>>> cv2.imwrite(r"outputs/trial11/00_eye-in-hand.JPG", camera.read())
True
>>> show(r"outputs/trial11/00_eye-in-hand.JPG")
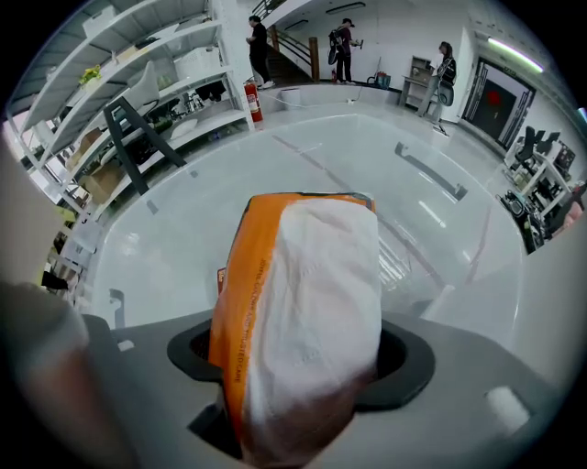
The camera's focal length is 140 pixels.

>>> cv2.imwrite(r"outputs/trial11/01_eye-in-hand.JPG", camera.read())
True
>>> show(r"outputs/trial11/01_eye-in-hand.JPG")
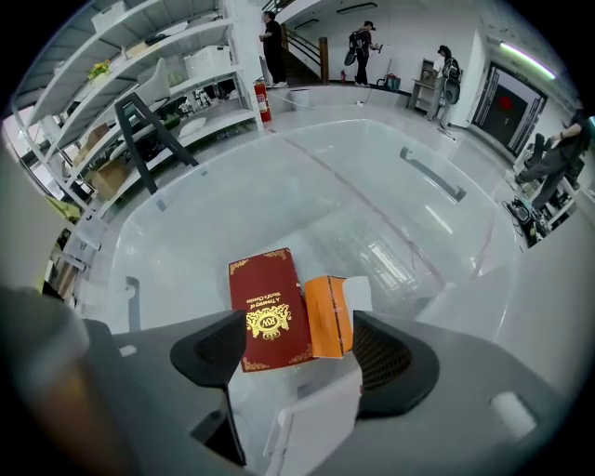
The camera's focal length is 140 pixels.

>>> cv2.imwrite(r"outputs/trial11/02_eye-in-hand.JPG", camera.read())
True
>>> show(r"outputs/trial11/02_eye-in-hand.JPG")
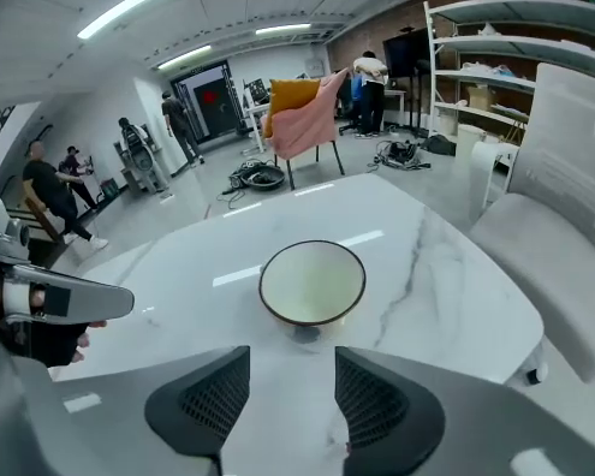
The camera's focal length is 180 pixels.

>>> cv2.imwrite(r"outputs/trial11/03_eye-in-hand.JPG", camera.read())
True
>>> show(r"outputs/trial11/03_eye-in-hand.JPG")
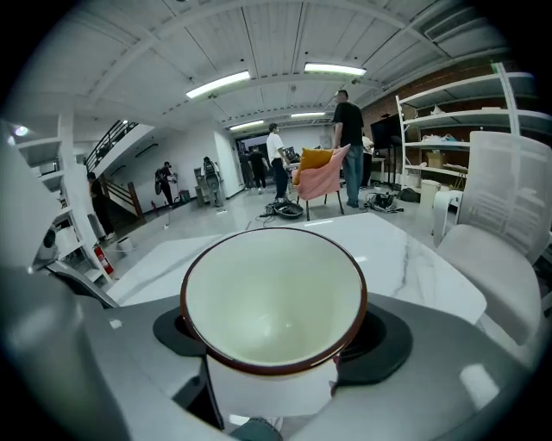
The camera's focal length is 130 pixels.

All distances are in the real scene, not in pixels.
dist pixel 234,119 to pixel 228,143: 40.4 inches.
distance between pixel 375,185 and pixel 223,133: 211.6 inches.
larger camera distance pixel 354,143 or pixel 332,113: Pixel 332,113.
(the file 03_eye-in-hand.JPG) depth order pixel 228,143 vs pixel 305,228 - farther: Pixel 228,143.
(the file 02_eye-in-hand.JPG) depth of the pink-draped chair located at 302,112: 47.9 inches.
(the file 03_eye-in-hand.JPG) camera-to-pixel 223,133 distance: 166.7 inches.
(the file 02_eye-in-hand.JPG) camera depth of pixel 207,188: 82.6 inches.
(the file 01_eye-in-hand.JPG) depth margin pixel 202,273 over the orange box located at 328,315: 6.2 inches.
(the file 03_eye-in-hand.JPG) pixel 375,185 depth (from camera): 110.6 inches.
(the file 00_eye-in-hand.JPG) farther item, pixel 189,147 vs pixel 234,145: Pixel 189,147.
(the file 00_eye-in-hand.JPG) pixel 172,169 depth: 35.6 inches.
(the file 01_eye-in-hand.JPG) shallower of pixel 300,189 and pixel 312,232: Pixel 300,189.
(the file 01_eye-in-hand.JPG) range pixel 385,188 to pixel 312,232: 10.2 inches.
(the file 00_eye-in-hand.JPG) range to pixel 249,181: 10.3 inches.
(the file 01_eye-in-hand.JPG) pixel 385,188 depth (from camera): 13.8 inches.
